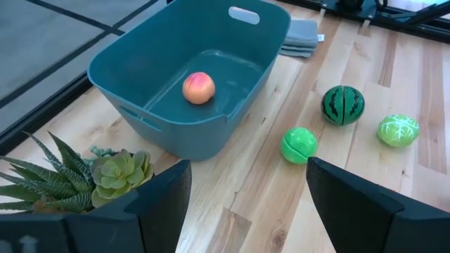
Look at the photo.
Input: What's the left-right and up-down distance between where the gripper is pointing and the teal tub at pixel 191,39? A rough figure will do.
Output: 80mm to the left and 68mm up
Input: For this image, determine the depth of the potted succulent at pixel 103,209. A rough figure will do.
Output: 61mm
Input: What advance is still needed to bring the fingertips level with the watermelon at pixel 342,100? A rough figure will do.
Output: 240mm
Input: I need to line up with the watermelon at pixel 342,100. How far sideways? A rough figure will do.
Output: 164mm to the right
Input: is the peach on the gripper's right side
Write 1 for yes and 0 for no.
Output: 0
Input: Lateral offset direction of the potted succulent at pixel 103,209 relative to the TCP: left or right?
Output: left
